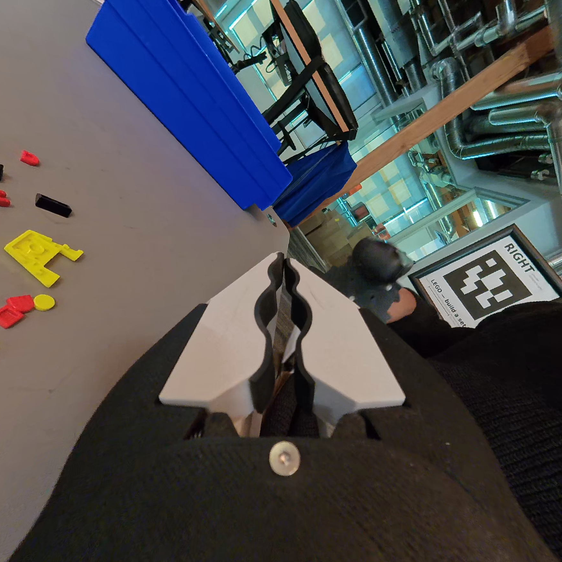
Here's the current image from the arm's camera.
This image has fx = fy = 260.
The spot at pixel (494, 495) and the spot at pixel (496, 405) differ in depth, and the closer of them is the spot at pixel (494, 495).
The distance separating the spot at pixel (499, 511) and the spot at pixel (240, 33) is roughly 6.850 m.
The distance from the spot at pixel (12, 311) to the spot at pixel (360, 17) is 6.417 m.
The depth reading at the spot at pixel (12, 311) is 0.119 m.
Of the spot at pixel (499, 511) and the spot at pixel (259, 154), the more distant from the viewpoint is the spot at pixel (259, 154).
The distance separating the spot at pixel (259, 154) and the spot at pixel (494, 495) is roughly 0.411 m.
